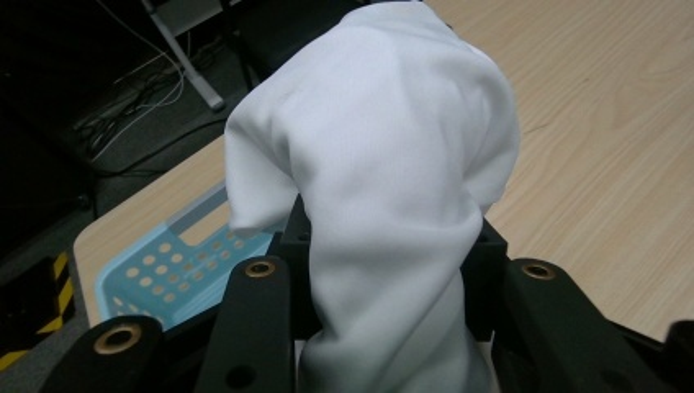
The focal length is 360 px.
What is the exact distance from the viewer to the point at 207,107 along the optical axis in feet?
6.075

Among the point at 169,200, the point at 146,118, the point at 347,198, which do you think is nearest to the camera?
the point at 347,198

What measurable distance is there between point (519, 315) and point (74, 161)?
1977 millimetres

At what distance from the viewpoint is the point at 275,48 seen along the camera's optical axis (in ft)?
3.482

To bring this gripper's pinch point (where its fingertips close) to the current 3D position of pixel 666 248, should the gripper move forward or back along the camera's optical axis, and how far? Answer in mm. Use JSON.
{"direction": "forward", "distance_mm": 147}

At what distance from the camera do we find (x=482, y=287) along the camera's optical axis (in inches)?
3.13

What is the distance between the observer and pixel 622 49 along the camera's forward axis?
0.400 meters

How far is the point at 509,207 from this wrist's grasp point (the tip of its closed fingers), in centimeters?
24.0

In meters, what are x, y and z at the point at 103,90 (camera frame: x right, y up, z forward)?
(-1.414, 0.617, 2.050)

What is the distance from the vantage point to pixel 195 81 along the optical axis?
1951 millimetres

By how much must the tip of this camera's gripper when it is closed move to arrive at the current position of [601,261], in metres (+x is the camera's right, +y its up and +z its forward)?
(0.182, -0.041, 0.152)

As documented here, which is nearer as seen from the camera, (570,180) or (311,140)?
(311,140)

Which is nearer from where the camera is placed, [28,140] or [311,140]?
[311,140]

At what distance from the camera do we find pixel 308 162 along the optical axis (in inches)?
2.83

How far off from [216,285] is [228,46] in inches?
87.63

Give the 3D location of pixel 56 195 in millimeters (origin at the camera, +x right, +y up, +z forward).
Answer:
(-1252, 5, 1518)

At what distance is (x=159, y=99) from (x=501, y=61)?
2.076m

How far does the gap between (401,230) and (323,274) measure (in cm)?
1.8

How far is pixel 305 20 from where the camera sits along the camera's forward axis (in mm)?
1129

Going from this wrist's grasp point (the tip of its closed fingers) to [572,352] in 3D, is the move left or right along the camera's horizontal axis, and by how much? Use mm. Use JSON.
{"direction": "right", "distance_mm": 23}

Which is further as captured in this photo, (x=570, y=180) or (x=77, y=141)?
(x=77, y=141)

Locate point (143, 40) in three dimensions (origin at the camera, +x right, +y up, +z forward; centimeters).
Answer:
(-118.0, 90.7, 204.0)

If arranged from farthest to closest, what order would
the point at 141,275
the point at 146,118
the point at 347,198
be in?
the point at 146,118 > the point at 141,275 > the point at 347,198

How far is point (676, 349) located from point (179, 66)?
2.431 meters

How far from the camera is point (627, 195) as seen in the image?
0.960ft

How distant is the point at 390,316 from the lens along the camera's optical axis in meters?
0.068

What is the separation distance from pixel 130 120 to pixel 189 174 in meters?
1.860
